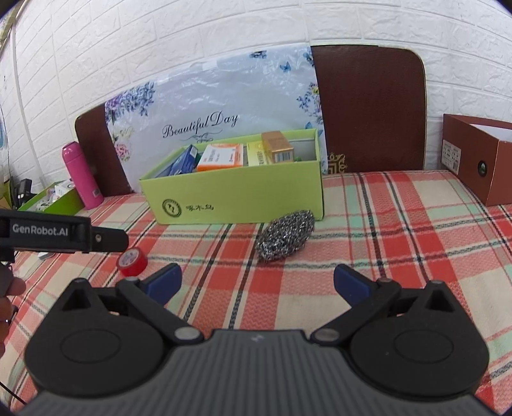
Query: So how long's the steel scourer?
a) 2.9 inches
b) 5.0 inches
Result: a
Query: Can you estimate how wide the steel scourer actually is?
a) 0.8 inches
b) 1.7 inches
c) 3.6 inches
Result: b
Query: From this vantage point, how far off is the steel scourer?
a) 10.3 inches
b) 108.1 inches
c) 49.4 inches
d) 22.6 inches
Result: a
